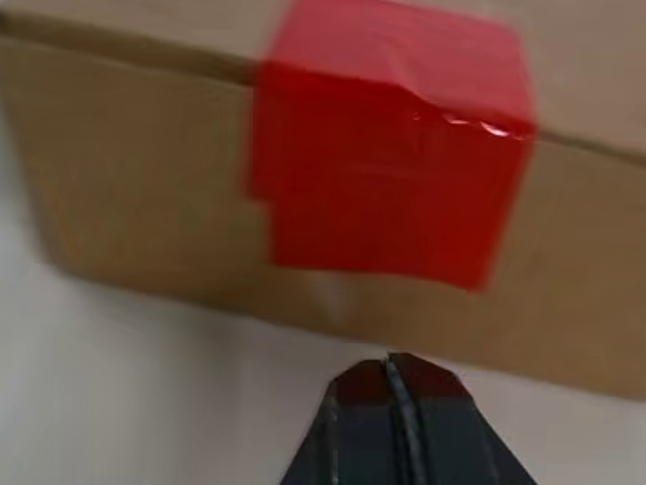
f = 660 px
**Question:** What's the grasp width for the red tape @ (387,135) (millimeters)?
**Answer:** Around 47 mm, I'd say.

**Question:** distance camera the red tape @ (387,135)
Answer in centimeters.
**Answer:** It's roughly 10.8 cm from the lens.

